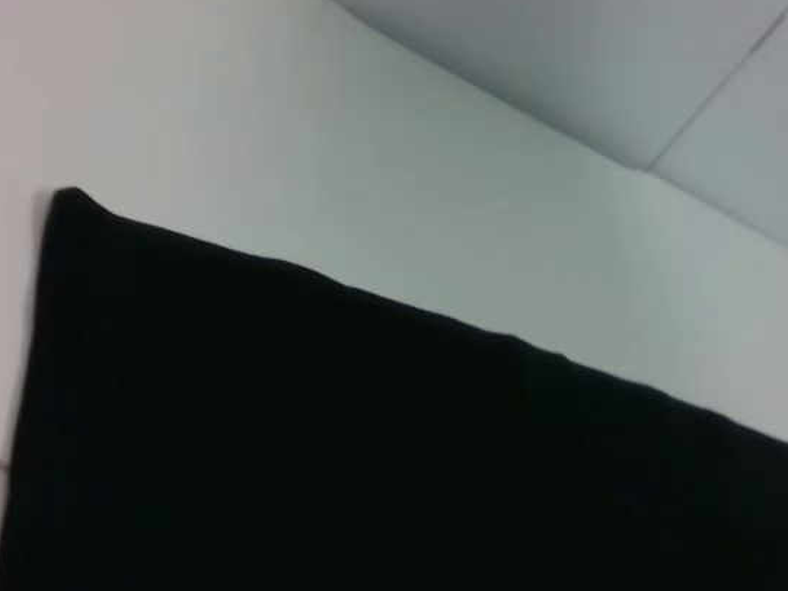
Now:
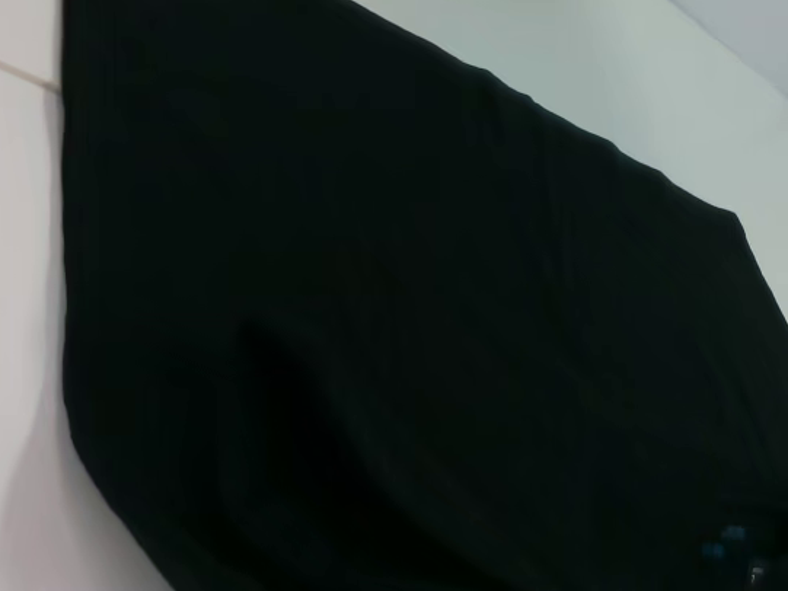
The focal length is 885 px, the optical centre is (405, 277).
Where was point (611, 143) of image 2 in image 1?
[658, 390]
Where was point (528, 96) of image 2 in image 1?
[560, 355]
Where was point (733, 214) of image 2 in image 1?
out of view
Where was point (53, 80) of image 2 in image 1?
[2, 456]
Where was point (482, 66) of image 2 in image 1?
[506, 331]
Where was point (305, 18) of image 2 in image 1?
[304, 318]
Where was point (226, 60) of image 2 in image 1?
[209, 387]
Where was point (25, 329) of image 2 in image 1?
out of view
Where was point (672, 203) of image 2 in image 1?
[740, 449]
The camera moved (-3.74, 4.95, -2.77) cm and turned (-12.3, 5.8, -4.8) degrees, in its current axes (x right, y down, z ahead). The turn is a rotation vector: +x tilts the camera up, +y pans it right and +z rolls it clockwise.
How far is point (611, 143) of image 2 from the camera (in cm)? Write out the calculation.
Same point in image 1: (658, 390)
Lens distortion: small
Without the rotation = (658, 390) rotated by (12.3, -5.8, 4.8) degrees = (560, 215)
Shift in y = 215 − 143 = 72 px
Pixels from centre = 215 − 277 = -62 px
Depth = (focal length × move down − pixels from centre × move ahead) ÷ shift = (885 × 4.95 − (-62) × (-2.77)) ÷ 72 = (4380.75 − 171.74) ÷ 72 = 4209.01 ÷ 72 = 58.5 cm
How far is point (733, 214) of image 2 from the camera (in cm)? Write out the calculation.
Same point in image 1: out of view, so can't triangulate
Depth ≈ 67.8 cm
